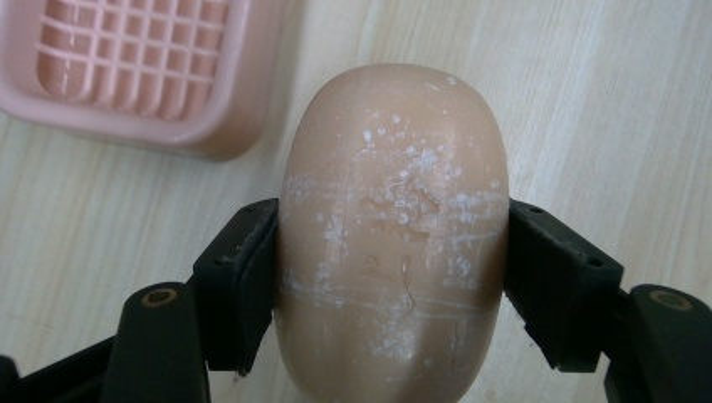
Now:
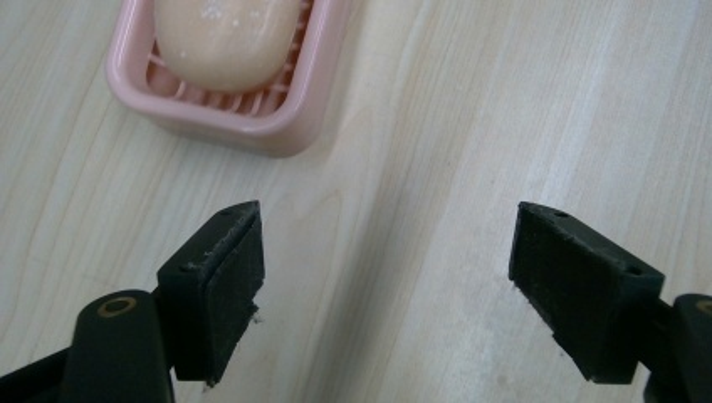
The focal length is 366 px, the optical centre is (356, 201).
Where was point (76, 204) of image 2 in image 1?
out of view
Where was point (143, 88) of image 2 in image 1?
[41, 92]
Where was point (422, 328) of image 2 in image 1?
hidden
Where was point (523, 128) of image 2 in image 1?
[506, 113]
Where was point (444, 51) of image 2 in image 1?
[412, 24]
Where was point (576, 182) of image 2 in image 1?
[568, 172]
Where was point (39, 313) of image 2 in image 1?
out of view
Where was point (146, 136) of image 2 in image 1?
[65, 147]
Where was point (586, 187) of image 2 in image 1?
[579, 177]
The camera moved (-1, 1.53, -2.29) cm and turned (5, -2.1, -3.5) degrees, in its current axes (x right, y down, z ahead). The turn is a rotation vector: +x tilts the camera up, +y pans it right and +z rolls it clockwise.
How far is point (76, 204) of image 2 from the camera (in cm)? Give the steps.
Match in image 1: out of view, so can't triangulate
Depth by eye ≈ 17.4 cm
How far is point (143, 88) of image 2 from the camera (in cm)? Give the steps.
Match in image 1: (41, 92)
Lens distortion: small
Corrected for the turn = (41, 92) rotated by (-5, 2.1, 3.5) degrees = (76, 111)
Disparity in x = 76 − 143 = -67 px
Pixels from centre = 76 − 356 = -280 px
Depth = (focal length × move right − pixels from centre × move ahead) ÷ disparity = (366 × (-1) − (-280) × (-2.29)) ÷ (-67) = (-366 − 641.2) ÷ (-67) = -1007.2 ÷ (-67) = 15.0 cm
